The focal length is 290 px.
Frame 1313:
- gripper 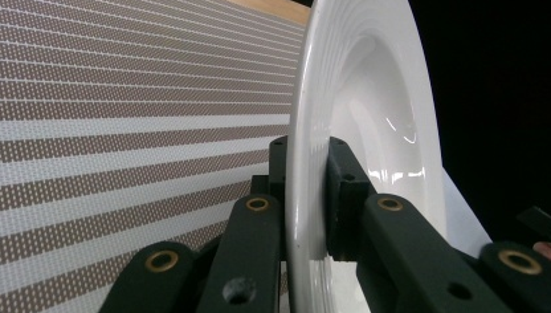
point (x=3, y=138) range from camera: 5.3 inches
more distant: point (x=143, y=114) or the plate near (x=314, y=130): point (x=143, y=114)
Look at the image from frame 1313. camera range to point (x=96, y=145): 6.3 inches
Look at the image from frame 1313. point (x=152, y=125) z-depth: 7.4 inches
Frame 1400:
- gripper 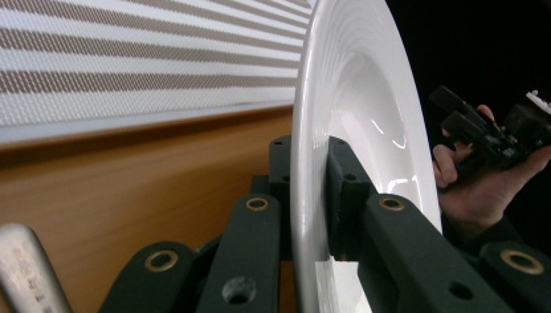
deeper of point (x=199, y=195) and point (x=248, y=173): point (x=248, y=173)
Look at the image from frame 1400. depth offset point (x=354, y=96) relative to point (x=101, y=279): 2.6 inches
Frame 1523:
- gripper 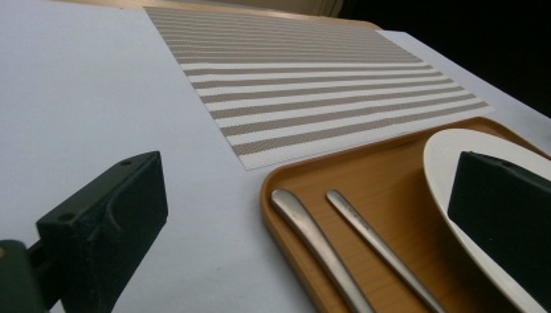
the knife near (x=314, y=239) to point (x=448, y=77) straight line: 19.1 inches
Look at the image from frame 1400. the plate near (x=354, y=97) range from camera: 6.8 inches
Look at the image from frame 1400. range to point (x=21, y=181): 4.1 inches
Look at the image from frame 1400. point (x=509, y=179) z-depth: 13.8 inches
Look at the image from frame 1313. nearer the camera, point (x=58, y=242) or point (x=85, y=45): point (x=58, y=242)
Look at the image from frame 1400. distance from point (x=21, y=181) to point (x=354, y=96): 6.4 inches
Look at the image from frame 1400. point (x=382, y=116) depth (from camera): 7.3 inches
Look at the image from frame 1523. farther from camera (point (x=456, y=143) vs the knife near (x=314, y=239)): point (x=456, y=143)
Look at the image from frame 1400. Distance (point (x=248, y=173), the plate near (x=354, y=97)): 3.2 inches
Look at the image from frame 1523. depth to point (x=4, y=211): 5.7 inches
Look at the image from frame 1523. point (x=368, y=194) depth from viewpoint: 8.8 inches
